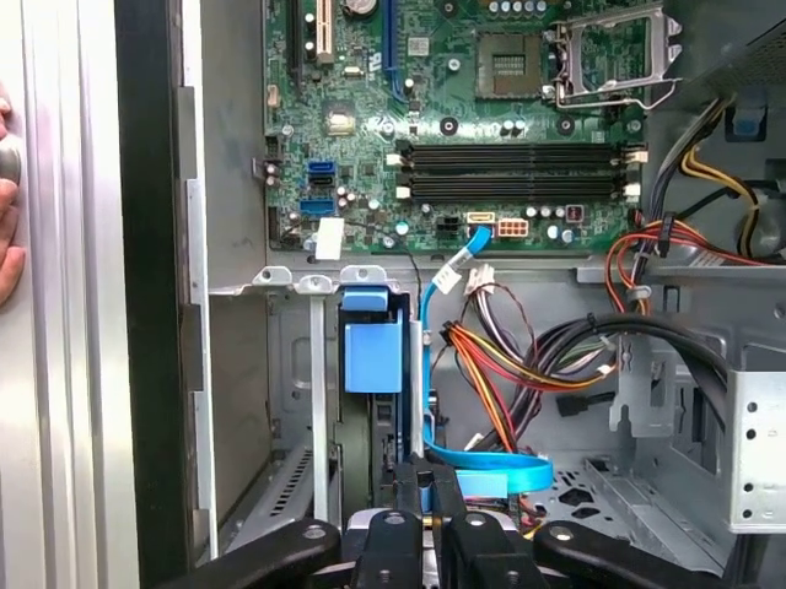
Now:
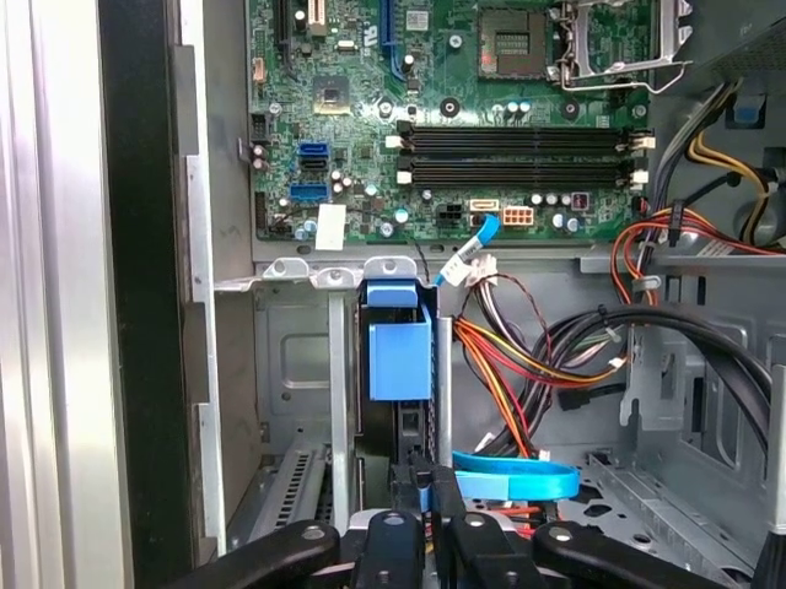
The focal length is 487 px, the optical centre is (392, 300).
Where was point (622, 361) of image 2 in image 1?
[610, 368]
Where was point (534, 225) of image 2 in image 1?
[530, 236]
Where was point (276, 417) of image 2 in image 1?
[287, 414]
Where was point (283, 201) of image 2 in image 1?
[292, 215]
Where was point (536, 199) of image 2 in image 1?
[530, 212]
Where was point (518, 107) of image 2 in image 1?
[514, 124]
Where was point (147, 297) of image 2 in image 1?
[152, 299]
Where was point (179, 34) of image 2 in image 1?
[182, 78]
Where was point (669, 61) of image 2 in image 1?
[660, 79]
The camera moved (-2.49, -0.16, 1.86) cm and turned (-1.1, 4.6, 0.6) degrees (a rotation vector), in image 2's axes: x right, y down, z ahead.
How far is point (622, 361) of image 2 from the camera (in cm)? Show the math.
In image 1: (610, 368)
Lens distortion: small
Without the rotation = (610, 368) rotated by (1.1, -4.6, -0.6) degrees = (565, 354)
Disparity in x = 565 - 622 = -57 px
Pixels from centre = 565 - 392 = 173 px
Depth = (focal length * move right - pixels from centre * move ahead) / disparity = (487 * (-2.49) - 173 * 1.86) / (-57) = (-1212.63 - 321.78) / (-57) = -1534.41 / (-57) = 26.9 cm
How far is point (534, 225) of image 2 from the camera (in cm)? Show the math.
In image 1: (530, 236)
Lens distortion: small
Without the rotation = (530, 236) rotated by (1.1, -4.6, -0.6) degrees = (488, 227)
Disparity in x = 488 - 534 = -46 px
Pixels from centre = 488 - 392 = 96 px
Depth = (focal length * move right - pixels from centre * move ahead) / disparity = (487 * (-2.49) - 96 * 1.86) / (-46) = (-1212.63 - 178.56) / (-46) = -1391.19 / (-46) = 30.2 cm
